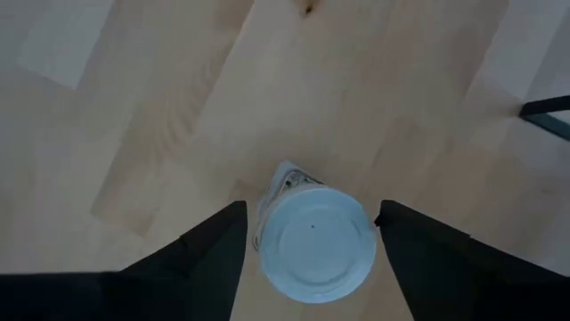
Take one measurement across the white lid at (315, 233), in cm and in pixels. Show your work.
Physical span ~ 4.1 cm
Edges: (282, 293), (340, 191)
Span in the image = sqrt((340 - 282)**2 + (293 - 191)**2) = 117 px
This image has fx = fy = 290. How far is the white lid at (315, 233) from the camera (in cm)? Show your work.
Distance from the camera = focal length * physical span / span in the image = 290 * 4.1 / 117 = 10.2 cm
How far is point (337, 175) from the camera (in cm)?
21.3
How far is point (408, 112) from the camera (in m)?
0.213
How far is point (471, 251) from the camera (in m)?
0.066
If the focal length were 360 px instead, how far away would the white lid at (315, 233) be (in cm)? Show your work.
Distance from the camera = focal length * physical span / span in the image = 360 * 4.1 / 117 = 12.6 cm
